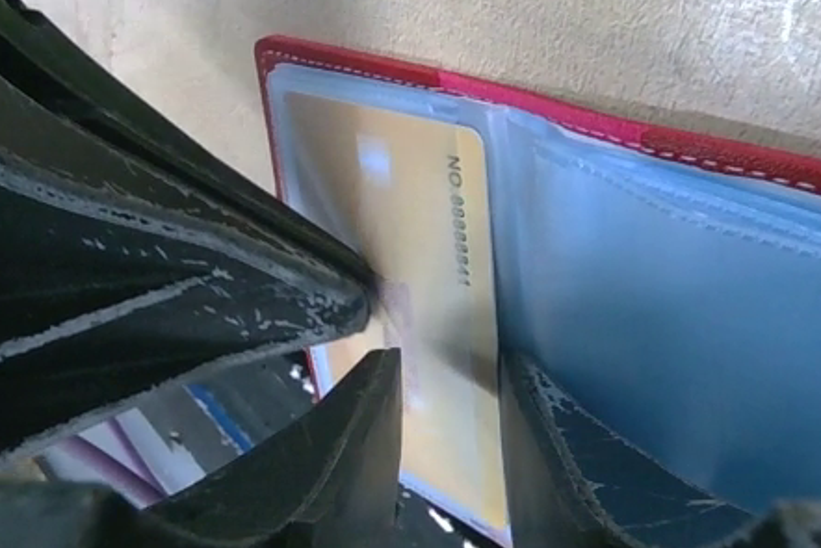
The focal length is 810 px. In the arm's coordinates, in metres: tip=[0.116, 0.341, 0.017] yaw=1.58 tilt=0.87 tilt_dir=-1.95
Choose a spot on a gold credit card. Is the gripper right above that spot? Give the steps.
Gold credit card: pixel (387, 166)
Where the gripper would land: (475, 359)
Gap right in the picture ≈ -0.024 m
Gap up in the picture ≈ 0.032 m
Picture right, in the arm's axes = (cos(yaw), sin(yaw)) = (cos(1.58), sin(1.58)) = (-0.009, 1.000)
Picture up, in the arm's axes = (-sin(yaw), cos(yaw)) = (-1.000, -0.009)
Move = gap right · picture right + gap up · picture up = -0.024 · (-0.009, 1.000) + 0.032 · (-1.000, -0.009) = (-0.032, -0.024) m
Target = tip + move = (0.116, 0.341) + (-0.032, -0.024) = (0.084, 0.317) m
Distance to move = √((-0.032)² + (-0.024)²) = 0.040 m
Lined up (within 0.02 m)? 0.040 ≥ 0.02, so no
